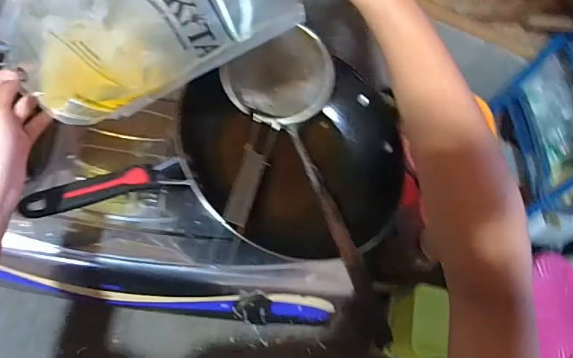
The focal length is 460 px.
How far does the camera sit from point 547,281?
0.730 m

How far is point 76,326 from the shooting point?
60.4 centimetres

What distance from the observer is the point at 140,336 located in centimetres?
63.4

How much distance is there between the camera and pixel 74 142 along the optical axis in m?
0.578

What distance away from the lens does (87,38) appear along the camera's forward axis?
1.113ft

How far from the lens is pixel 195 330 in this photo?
665 mm
